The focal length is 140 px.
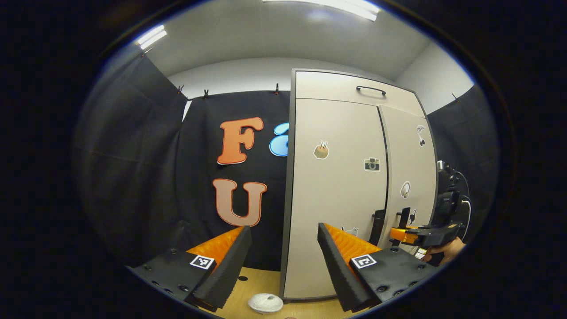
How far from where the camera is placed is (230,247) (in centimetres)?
9.1

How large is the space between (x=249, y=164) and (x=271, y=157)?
13.0cm

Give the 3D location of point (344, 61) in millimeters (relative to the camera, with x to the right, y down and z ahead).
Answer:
(946, -1737, 1510)

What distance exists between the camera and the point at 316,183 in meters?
0.326

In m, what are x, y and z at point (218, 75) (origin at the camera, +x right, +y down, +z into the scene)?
(-0.926, -1.376, 1.517)

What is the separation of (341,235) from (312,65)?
87.32 inches

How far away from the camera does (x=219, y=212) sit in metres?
0.721

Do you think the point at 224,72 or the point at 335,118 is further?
the point at 224,72

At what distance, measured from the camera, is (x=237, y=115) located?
2.748 ft

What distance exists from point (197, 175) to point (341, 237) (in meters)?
0.840

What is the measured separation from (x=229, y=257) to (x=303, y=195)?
0.862 feet

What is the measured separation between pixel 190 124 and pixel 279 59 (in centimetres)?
169.0

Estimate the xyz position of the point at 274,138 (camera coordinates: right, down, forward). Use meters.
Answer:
(-0.048, -0.144, 0.805)

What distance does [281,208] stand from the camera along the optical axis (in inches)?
28.91

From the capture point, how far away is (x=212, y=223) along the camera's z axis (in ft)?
2.340

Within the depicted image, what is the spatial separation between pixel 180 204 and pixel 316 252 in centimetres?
77.0

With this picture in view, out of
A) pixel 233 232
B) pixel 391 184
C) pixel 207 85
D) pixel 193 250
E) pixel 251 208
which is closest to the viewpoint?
pixel 193 250

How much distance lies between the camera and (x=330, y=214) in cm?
30.9

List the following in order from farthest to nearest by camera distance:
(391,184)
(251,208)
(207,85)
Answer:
(207,85), (251,208), (391,184)

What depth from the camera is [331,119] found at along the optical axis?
357mm

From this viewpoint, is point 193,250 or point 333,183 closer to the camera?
point 193,250

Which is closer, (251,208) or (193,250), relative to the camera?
(193,250)

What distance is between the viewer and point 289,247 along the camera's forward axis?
0.995 ft
